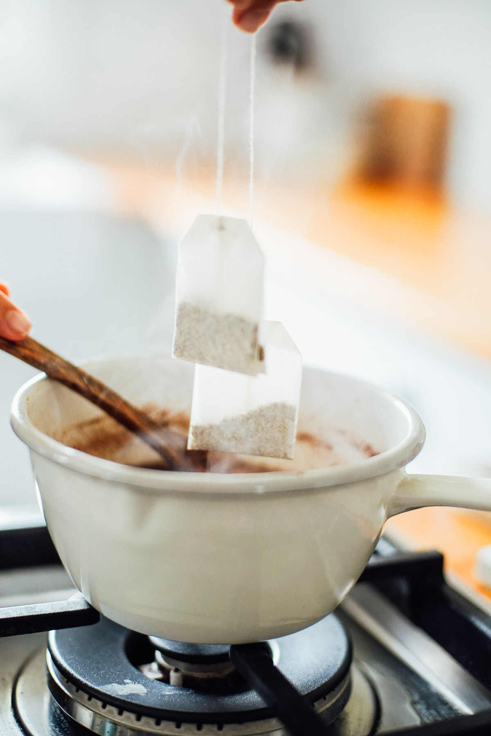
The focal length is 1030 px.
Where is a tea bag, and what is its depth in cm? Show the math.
Location: (219, 296)
Edges: (218, 216), (222, 368)
Apparent span = √((222 - 218)² + (368 - 216)²) = 152 px
Real span ≈ 6.4 cm
Depth = focal length · real span / apparent span = 1030 · 6.4 / 152 = 43.4 cm
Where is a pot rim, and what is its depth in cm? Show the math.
Location: (219, 480)
Edges: (13, 430), (408, 462)
Apparent span = √((408 - 13)² + (462 - 430)²) = 396 px
Real span ≈ 15.1 cm
Depth = focal length · real span / apparent span = 1030 · 15.1 / 396 = 39.3 cm
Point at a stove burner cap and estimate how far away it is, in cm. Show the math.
Location: (157, 702)
Edges: (49, 680), (347, 673)
Apparent span = √((347 - 49)² + (680 - 673)²) = 298 px
Real span ≈ 13.2 cm
Depth = focal length · real span / apparent span = 1030 · 13.2 / 298 = 45.6 cm
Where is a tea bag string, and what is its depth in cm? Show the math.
Location: (221, 115)
Edges: (219, 216), (225, 7)
Apparent span = √((225 - 219)² + (216 - 7)²) = 209 px
Real span ≈ 8.9 cm
Depth = focal length · real span / apparent span = 1030 · 8.9 / 209 = 43.9 cm
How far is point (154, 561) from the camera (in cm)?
40.4
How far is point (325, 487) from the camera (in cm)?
39.5
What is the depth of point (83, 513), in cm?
41.0
